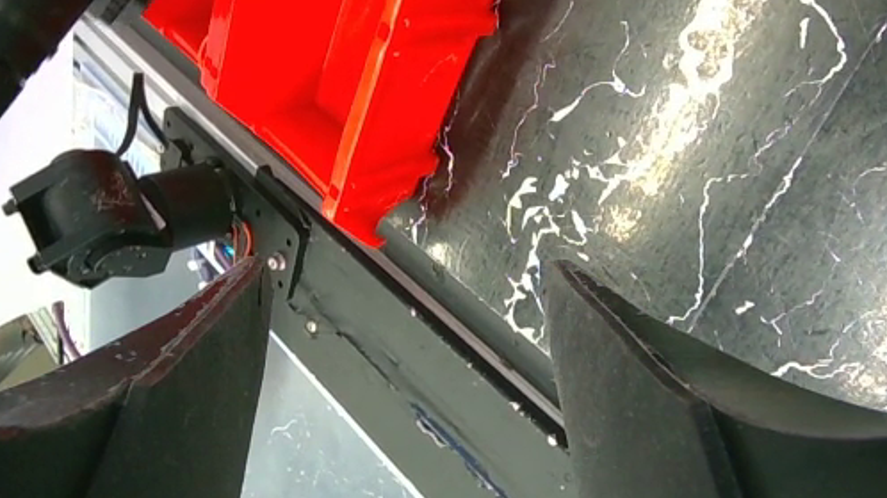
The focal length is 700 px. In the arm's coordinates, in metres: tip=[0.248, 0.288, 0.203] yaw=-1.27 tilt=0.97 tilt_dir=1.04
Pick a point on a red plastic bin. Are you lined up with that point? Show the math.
Red plastic bin: pixel (330, 13)
Going straight down, the gripper lands at: (742, 156)
Offset right in the image ≈ -0.241 m
Offset up in the image ≈ 0.061 m
Image right, in the arm's axes = (cos(yaw), sin(yaw)) = (cos(-1.27), sin(-1.27)) = (0.296, -0.955)
Image up, in the arm's axes = (-sin(yaw), cos(yaw)) = (0.955, 0.296)
Move = offset right · image right + offset up · image up = -0.241 · (0.296, -0.955) + 0.061 · (0.955, 0.296) = (-0.013, 0.248) m
Target = tip + move = (0.248, 0.288) + (-0.013, 0.248) = (0.235, 0.536) m
Distance to move = √((-0.013)² + 0.248²) = 0.248 m
Lined up (within 0.02 m)? 0.248 ≥ 0.02, so no
